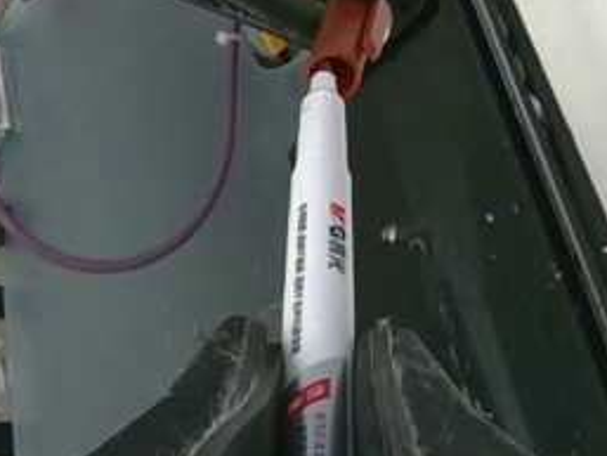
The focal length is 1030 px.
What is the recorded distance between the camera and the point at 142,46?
72.9 cm

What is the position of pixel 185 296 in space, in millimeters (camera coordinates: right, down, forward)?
(-71, 41, 625)

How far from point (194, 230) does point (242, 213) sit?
0.103 ft

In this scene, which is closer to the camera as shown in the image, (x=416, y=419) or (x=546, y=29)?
(x=416, y=419)

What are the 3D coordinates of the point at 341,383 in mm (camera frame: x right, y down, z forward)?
(5, 20, 129)

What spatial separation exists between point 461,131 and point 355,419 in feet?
1.155

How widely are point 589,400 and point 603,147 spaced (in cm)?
9.8

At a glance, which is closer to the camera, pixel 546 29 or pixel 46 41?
pixel 546 29

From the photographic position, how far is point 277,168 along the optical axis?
0.568 meters

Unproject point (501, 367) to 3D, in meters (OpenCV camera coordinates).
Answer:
(0.081, 0.057, 0.418)

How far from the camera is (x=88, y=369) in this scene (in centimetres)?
71.3

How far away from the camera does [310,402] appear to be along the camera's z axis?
12.3 centimetres

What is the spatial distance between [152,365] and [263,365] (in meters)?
0.531

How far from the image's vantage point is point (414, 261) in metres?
0.467

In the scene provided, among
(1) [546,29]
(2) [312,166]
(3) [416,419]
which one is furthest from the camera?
(1) [546,29]

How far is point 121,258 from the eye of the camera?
0.697 metres

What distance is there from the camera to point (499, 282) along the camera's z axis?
427mm

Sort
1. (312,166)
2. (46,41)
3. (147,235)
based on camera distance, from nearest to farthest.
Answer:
(312,166) → (147,235) → (46,41)

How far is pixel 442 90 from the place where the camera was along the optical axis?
0.474m

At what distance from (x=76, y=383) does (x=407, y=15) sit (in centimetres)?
37.4

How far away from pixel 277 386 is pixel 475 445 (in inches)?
1.48

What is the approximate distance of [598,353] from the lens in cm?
38.5
